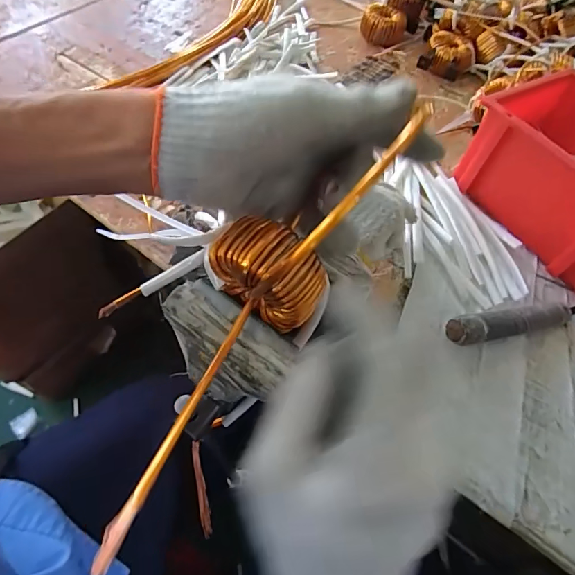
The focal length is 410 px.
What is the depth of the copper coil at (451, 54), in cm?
66.1
